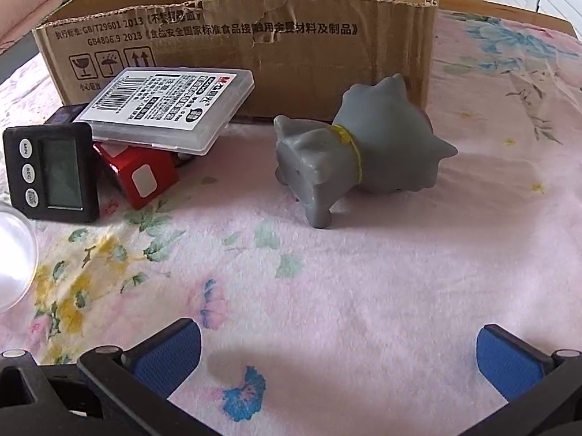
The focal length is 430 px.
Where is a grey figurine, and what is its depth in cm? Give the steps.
Position in the image: (378, 146)
Edge pixels: (278, 180), (429, 122)
Size in the image = √((429 - 278)² + (180 - 122)²) = 162 px
Real size ≈ 7.3 cm
Distance from the camera = focal length × real size / size in the image = 430 × 7.3 / 162 = 19.4 cm
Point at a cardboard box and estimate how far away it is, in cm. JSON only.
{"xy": [304, 45], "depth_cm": 20.0}
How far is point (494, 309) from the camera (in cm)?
15.8
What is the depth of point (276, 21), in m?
0.192
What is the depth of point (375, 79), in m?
0.208
